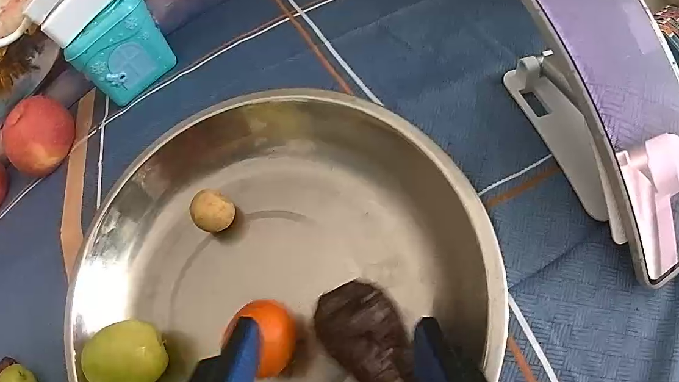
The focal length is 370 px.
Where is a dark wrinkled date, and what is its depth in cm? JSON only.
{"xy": [357, 321], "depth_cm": 13.7}
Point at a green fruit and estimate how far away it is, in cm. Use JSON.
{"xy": [123, 357], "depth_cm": 15.5}
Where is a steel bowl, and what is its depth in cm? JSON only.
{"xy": [340, 192], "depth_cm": 19.4}
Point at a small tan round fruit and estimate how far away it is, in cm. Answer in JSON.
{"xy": [211, 211], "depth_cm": 19.1}
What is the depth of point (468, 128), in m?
0.19
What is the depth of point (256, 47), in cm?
26.1
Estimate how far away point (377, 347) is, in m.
0.14
